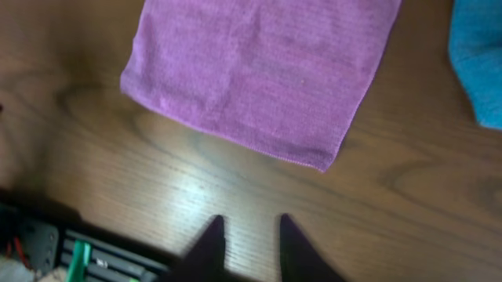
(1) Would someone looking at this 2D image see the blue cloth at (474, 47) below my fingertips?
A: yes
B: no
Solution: B
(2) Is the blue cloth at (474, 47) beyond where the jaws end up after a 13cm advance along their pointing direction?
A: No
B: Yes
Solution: B
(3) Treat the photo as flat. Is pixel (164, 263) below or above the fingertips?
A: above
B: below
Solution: B
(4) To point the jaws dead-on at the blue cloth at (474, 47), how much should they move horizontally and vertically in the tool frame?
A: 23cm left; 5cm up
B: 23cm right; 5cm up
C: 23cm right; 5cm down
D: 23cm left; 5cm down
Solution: B
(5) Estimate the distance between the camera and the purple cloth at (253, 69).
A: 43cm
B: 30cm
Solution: B
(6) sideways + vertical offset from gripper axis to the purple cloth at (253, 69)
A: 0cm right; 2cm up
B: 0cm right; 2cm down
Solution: A
